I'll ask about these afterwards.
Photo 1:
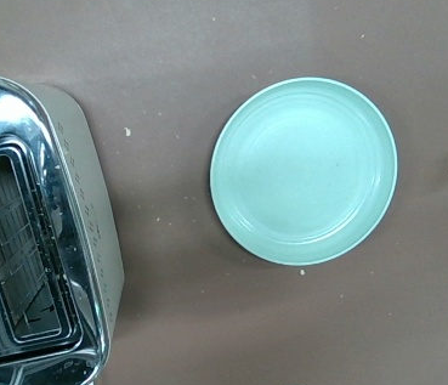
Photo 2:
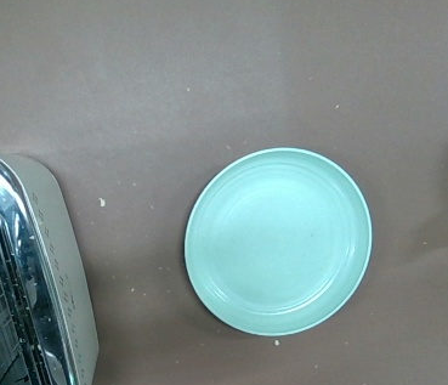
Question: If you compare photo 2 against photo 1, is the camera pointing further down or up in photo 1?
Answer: down

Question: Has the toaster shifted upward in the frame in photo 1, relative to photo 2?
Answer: yes

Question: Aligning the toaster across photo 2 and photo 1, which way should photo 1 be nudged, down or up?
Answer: down

